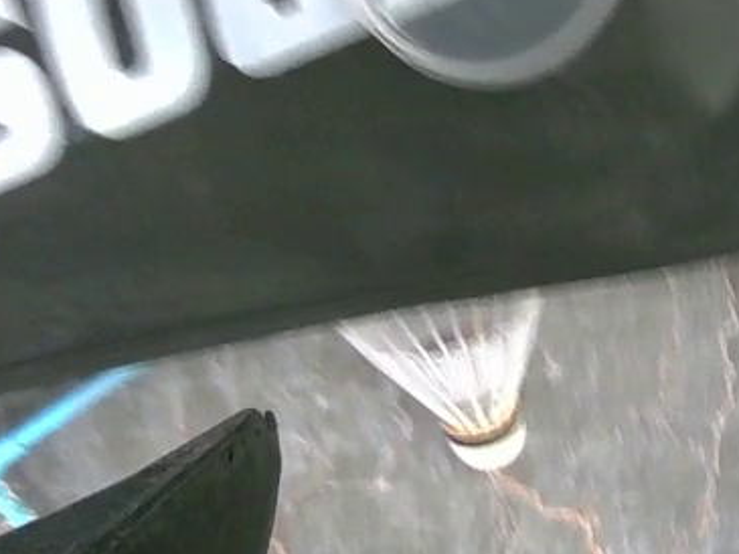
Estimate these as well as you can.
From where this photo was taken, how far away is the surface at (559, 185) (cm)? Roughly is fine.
Around 22 centimeters.
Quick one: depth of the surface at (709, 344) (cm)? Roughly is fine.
Around 28 centimeters.
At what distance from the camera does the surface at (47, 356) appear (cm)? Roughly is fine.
Around 28 centimeters.
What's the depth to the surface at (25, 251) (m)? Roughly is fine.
Around 0.27 meters.
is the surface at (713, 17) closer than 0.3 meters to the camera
Yes.
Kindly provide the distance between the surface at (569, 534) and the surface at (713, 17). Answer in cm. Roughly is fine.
Around 20 centimeters.
